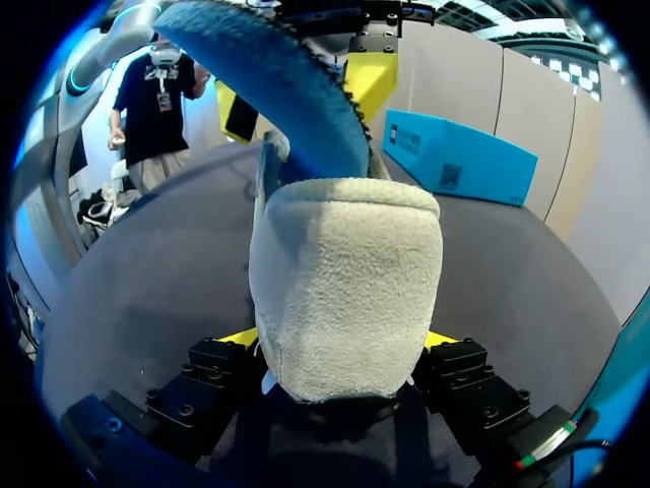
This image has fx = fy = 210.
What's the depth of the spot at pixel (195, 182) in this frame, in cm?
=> 37.8 cm from the camera.
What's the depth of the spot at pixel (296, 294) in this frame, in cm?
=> 6.1 cm from the camera.
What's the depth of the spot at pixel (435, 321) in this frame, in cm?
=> 15.2 cm from the camera.
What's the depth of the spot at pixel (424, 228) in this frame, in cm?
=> 6.0 cm from the camera.
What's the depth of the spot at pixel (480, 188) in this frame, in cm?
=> 35.4 cm from the camera.
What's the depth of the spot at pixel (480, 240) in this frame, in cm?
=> 25.0 cm from the camera.
